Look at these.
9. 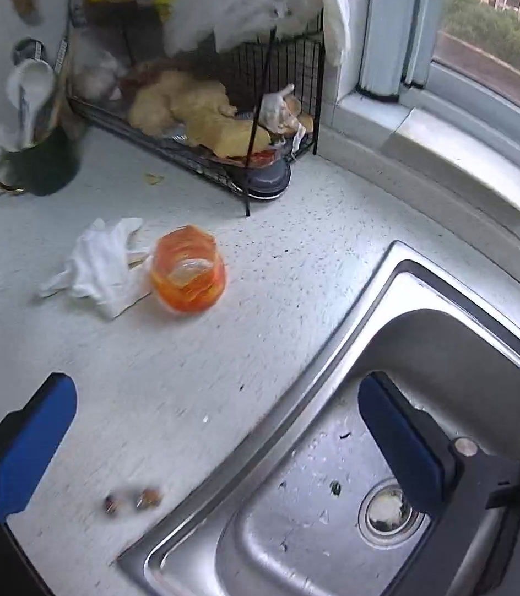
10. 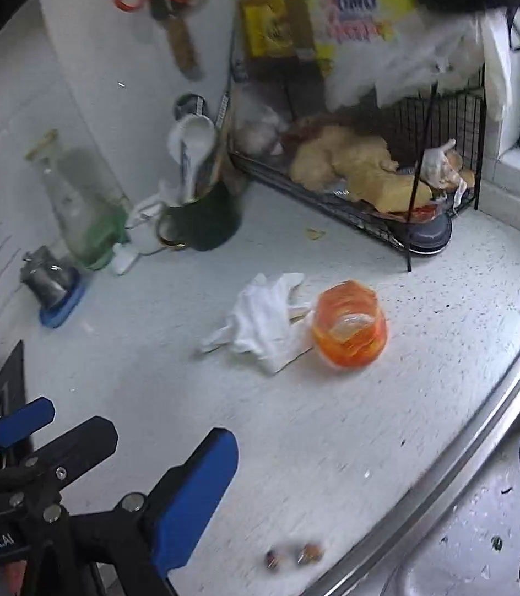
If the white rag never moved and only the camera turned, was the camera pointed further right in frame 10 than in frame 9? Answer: no
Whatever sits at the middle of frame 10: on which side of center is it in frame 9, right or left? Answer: left
